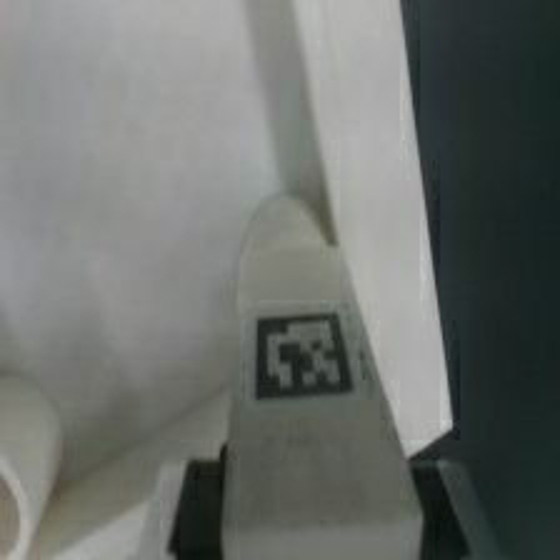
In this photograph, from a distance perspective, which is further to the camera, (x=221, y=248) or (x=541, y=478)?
(x=541, y=478)

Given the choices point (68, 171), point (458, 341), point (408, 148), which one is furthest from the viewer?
point (458, 341)

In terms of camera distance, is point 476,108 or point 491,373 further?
point 491,373

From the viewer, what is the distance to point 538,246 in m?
0.159

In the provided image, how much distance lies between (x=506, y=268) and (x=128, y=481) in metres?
0.156

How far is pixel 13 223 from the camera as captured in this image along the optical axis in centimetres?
14.3

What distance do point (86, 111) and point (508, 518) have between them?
0.207 m

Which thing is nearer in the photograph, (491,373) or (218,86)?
(218,86)

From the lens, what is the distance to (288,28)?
0.134 m

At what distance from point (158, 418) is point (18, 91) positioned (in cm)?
8.3

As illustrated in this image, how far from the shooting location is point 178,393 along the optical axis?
6.29 inches

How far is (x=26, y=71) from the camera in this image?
5.23 inches

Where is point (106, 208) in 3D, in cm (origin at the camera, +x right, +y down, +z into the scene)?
(-6.4, -1.4, 14.4)

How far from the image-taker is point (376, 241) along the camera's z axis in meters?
0.125

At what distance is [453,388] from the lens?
0.171 metres

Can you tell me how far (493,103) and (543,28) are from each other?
0.022 m

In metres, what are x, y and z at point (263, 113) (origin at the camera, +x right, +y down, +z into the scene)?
(-0.007, -0.032, 0.140)

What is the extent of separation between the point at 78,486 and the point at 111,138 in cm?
8.4

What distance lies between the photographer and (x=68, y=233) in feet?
0.476

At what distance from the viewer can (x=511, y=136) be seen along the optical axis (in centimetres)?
14.9

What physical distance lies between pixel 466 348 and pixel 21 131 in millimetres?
176

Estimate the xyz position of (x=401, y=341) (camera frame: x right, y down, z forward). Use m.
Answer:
(0.039, 0.012, 0.133)

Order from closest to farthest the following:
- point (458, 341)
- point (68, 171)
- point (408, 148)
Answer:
1. point (408, 148)
2. point (68, 171)
3. point (458, 341)
